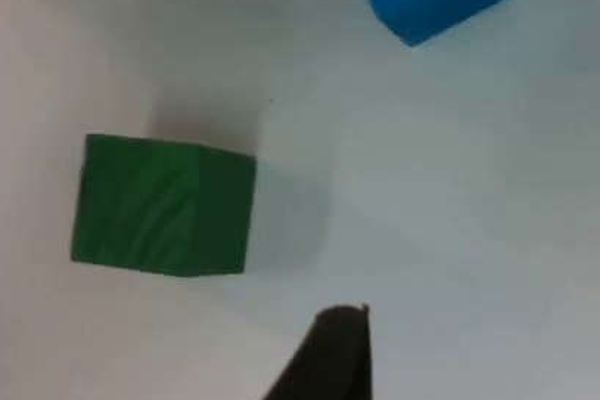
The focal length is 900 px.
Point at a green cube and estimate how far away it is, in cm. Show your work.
Pixel: (164, 208)
Edge pixels: (80, 195), (249, 219)
Apparent size = √((249 − 80)² + (219 − 195)²) = 171 px
Physical size ≈ 6.6 cm
Depth = focal length × physical size / apparent size = 900 × 6.6 / 171 = 34.7 cm
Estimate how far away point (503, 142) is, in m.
0.359
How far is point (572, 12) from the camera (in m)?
0.360
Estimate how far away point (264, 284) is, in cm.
37.3
